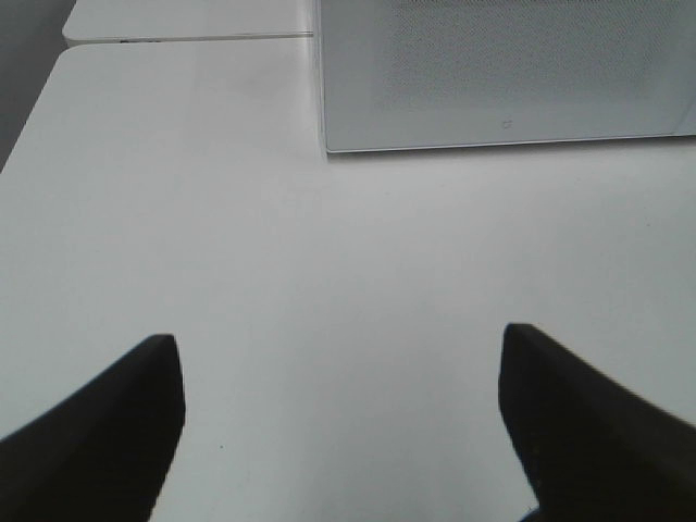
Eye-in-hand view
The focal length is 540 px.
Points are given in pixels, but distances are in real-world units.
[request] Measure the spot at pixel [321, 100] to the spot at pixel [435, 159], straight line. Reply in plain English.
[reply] In the real scene, the spot at pixel [321, 100] and the spot at pixel [435, 159] are separated by 13.5 centimeters, point to point.
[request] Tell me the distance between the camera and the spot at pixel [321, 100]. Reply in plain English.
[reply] The range from the camera to the spot at pixel [321, 100] is 47.5 centimeters.
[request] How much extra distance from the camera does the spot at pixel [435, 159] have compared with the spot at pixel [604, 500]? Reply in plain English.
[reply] Subtracting the depth of the spot at pixel [604, 500] from that of the spot at pixel [435, 159] gives 45.8 centimeters.
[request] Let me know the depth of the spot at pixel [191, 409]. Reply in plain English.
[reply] In this image, the depth of the spot at pixel [191, 409] is roughly 37.2 centimeters.
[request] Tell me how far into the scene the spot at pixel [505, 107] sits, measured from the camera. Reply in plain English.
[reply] The estimated depth of the spot at pixel [505, 107] from the camera is 50.3 centimeters.
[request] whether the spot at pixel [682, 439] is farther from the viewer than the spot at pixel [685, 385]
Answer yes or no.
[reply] no
